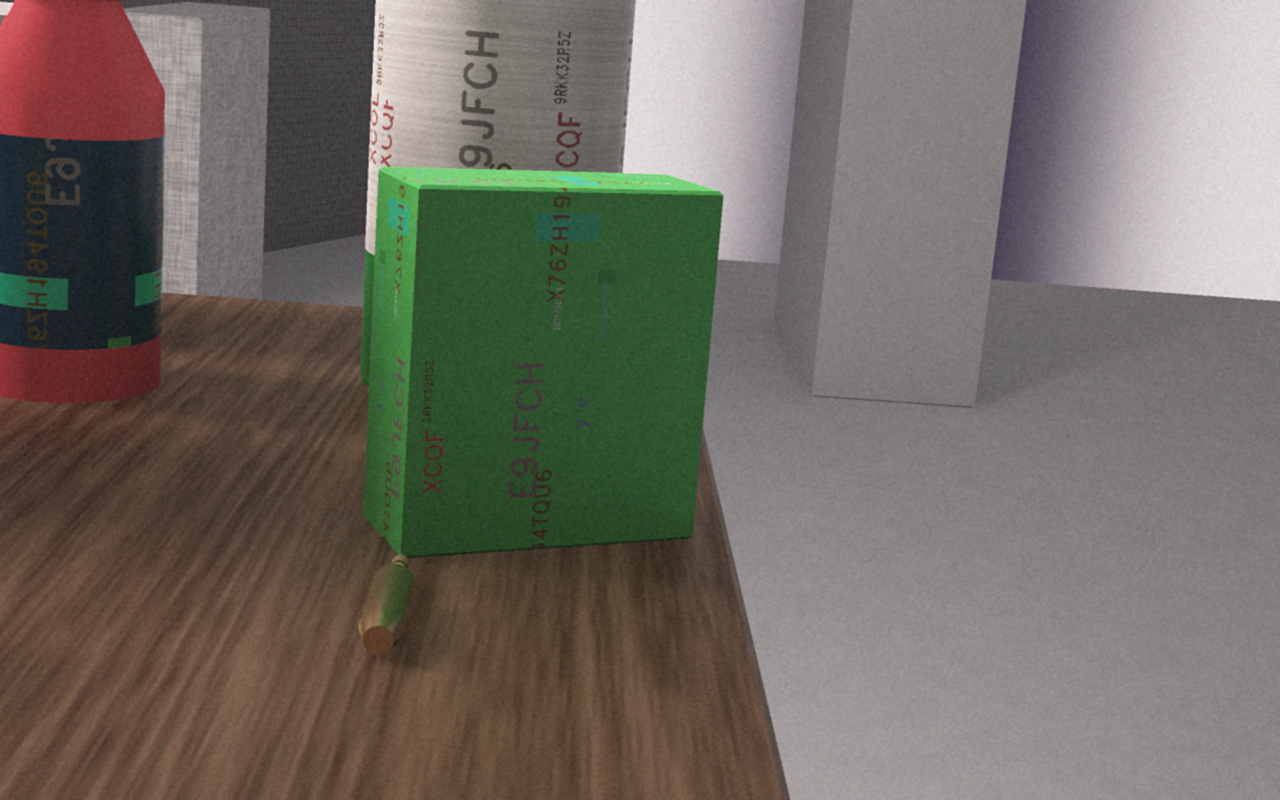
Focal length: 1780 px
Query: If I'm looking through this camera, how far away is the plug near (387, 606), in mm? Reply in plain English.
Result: It's roughly 334 mm from the lens.
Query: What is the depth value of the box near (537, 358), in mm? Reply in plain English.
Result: Somewhere near 387 mm.
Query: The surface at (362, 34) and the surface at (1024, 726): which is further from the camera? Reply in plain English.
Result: I think the surface at (362, 34).
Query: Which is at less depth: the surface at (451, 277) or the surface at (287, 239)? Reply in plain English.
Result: The nearer one is the surface at (451, 277).
